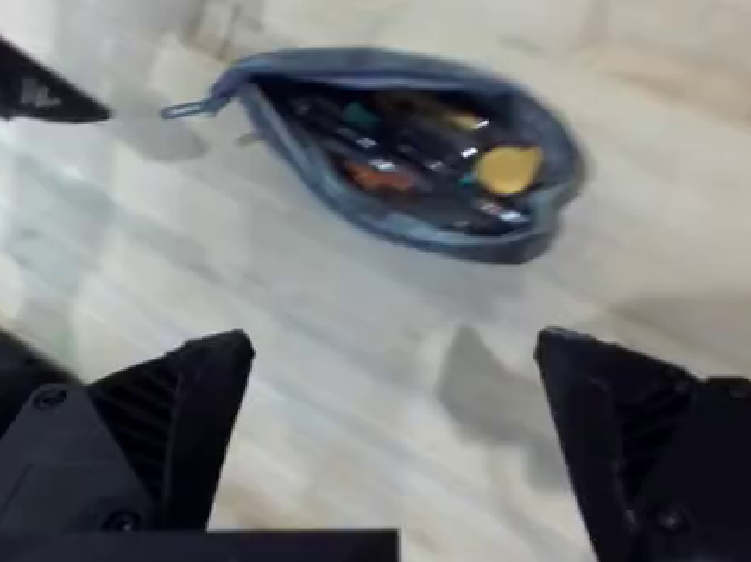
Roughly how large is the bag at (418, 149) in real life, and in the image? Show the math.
Real size ≈ 23.4 cm
Endpoints: (216, 82), (568, 199)
Size in pixels = sqrt((568 - 216)^2 + (199 - 82)^2) = 371 px
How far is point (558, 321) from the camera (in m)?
0.41
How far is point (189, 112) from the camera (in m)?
0.43
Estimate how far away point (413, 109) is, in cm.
41.7
